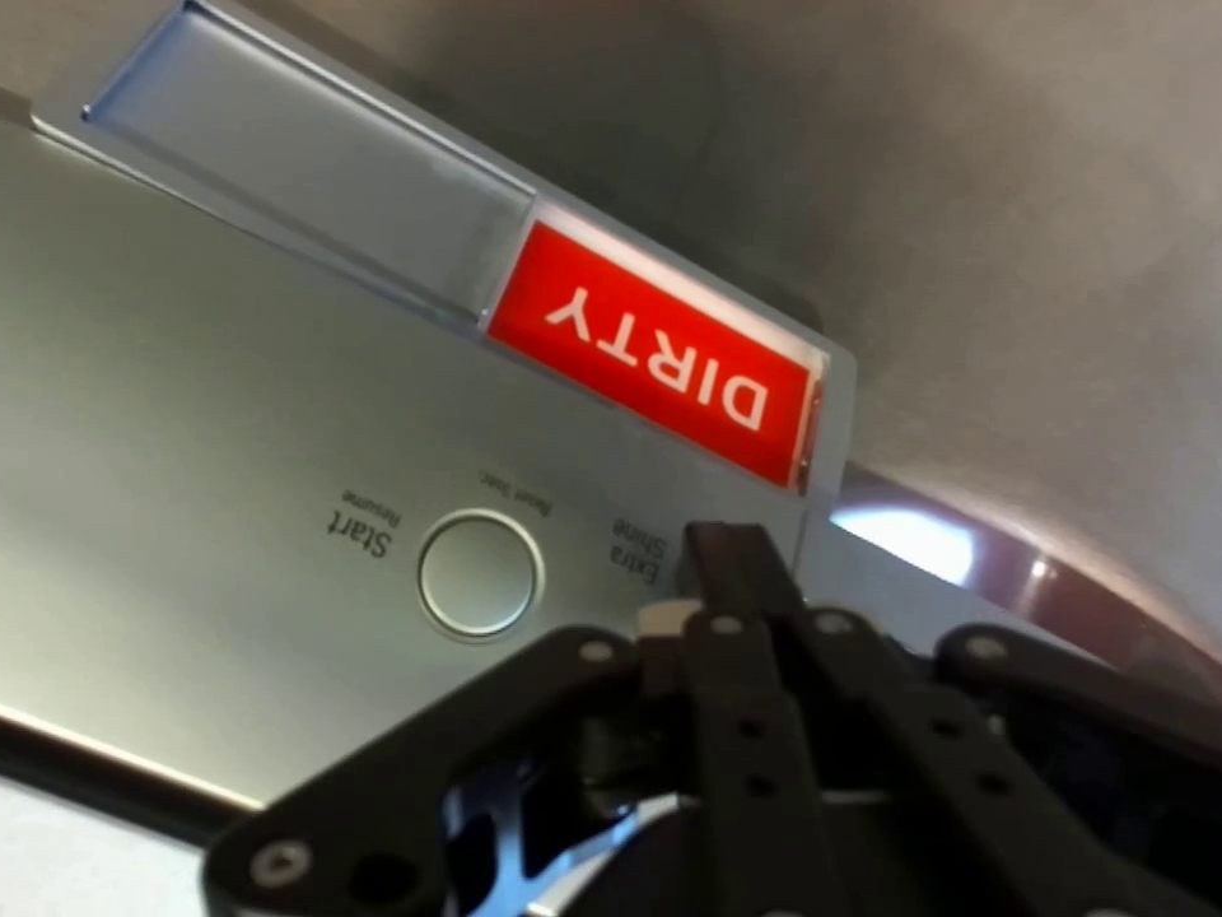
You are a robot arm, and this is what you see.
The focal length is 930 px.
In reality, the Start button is 22 mm wide.
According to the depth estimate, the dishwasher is 155 mm from the camera.
